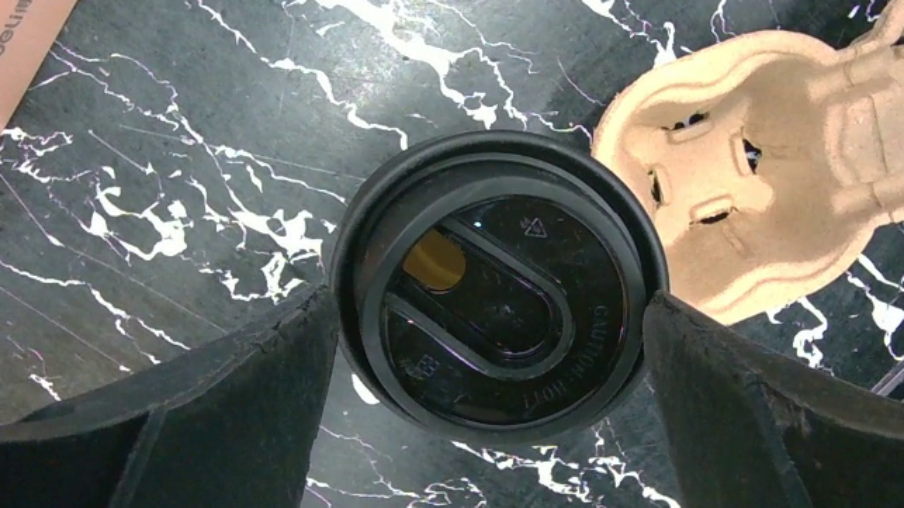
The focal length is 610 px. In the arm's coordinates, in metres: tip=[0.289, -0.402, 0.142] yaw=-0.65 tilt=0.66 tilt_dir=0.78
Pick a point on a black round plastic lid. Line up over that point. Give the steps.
Black round plastic lid: at (498, 265)
Going straight down, the gripper lands at: (487, 296)
Offset right in the picture: about 0.002 m
Offset up in the picture: about 0.009 m
Picture right, in the arm's axes = (cos(yaw), sin(yaw)) = (cos(-0.65), sin(-0.65)) = (0.796, -0.605)
Picture up, in the arm's axes = (-sin(yaw), cos(yaw)) = (0.605, 0.796)
Move = offset right * picture right + offset up * picture up = 0.002 * (0.796, -0.605) + 0.009 * (0.605, 0.796) = (0.007, 0.006) m
Goal = tip + move = (0.289, -0.402) + (0.007, 0.006) = (0.296, -0.396) m
Distance to move = sqrt(0.007^2 + 0.006^2) = 0.009 m
Lined up already (within 0.02 m)? 0.009 < 0.02, so yes
